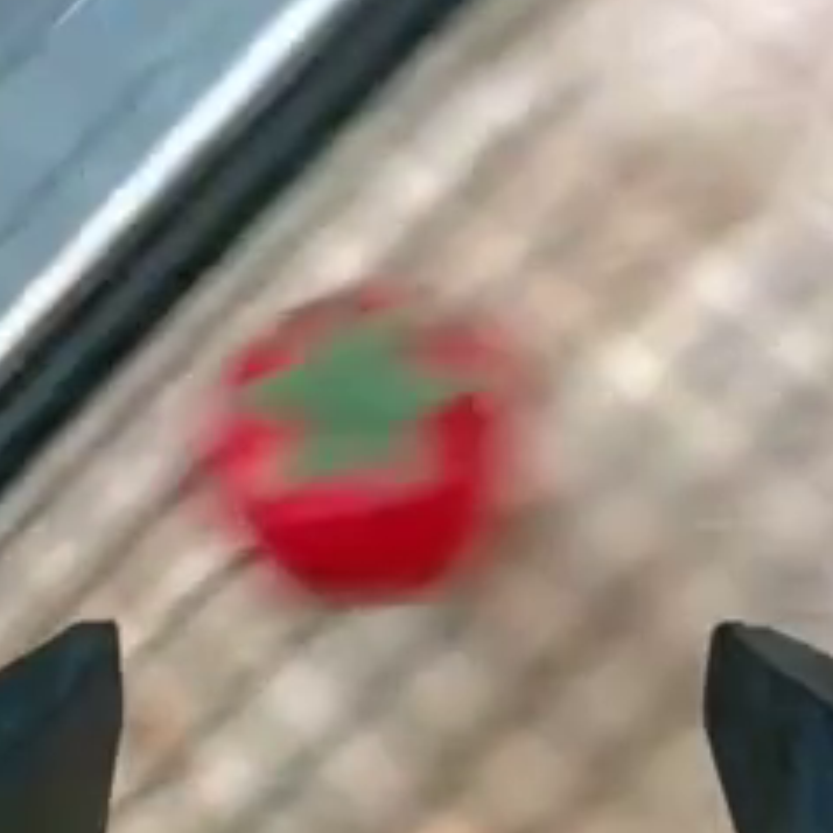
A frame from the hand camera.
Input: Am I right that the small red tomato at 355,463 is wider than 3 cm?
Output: yes
